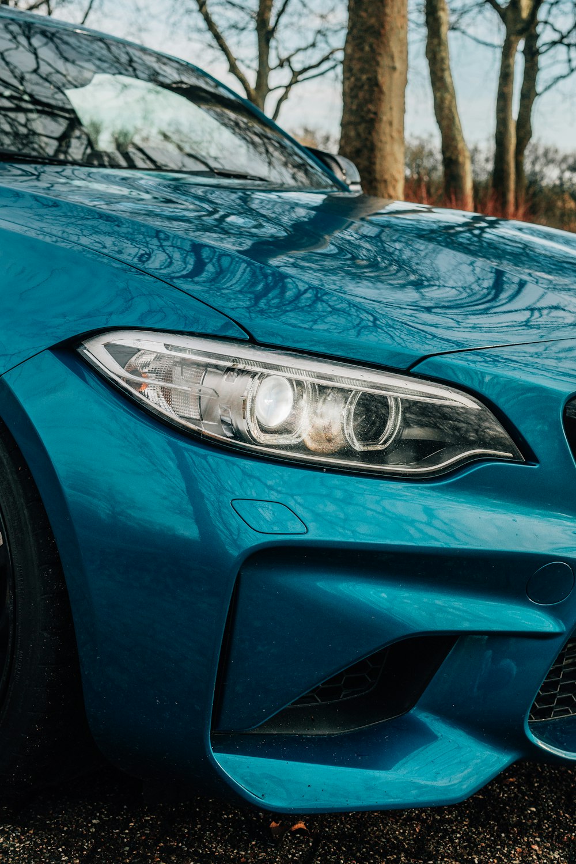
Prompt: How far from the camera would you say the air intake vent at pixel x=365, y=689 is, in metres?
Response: 1.674m

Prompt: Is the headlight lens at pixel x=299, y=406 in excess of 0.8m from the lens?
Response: Yep

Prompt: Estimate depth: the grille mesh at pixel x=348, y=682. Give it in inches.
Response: 65.6in

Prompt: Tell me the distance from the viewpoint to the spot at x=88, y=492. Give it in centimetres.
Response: 157.9cm

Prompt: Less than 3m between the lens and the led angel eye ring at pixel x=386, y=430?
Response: Yep

